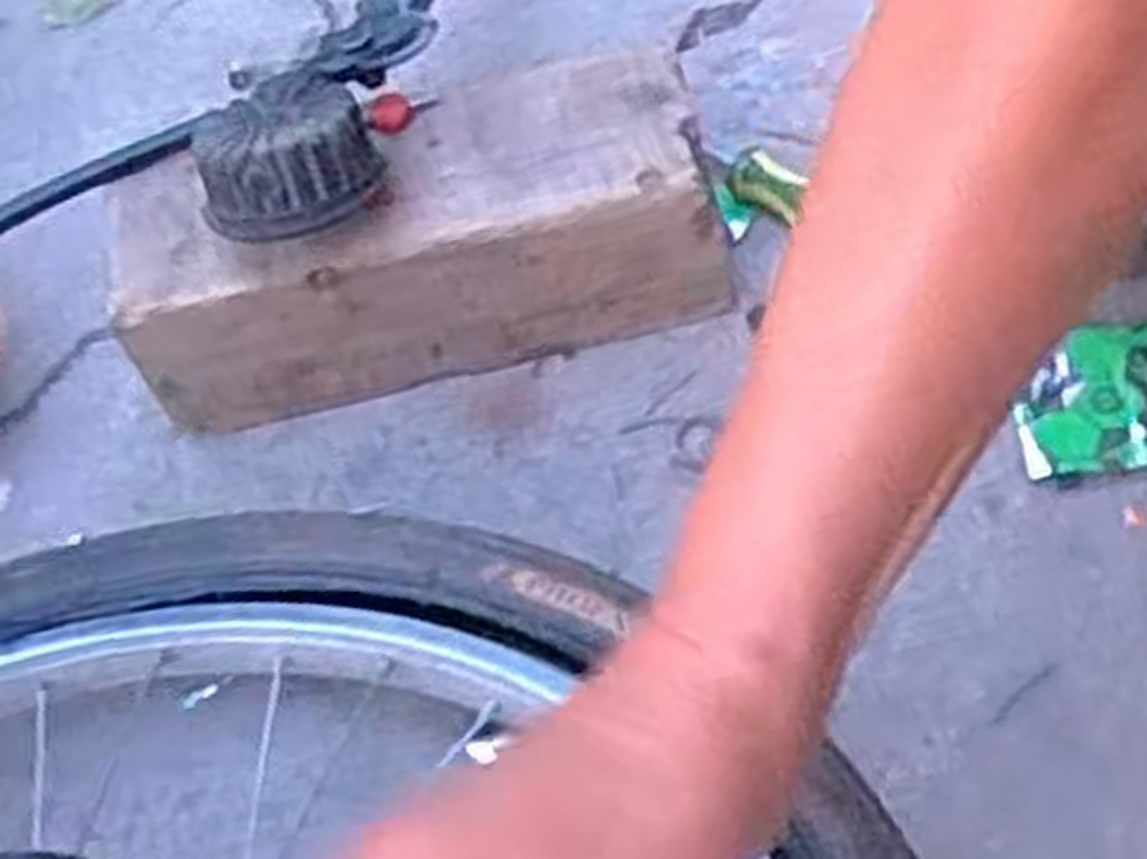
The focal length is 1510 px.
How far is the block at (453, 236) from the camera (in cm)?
65.7
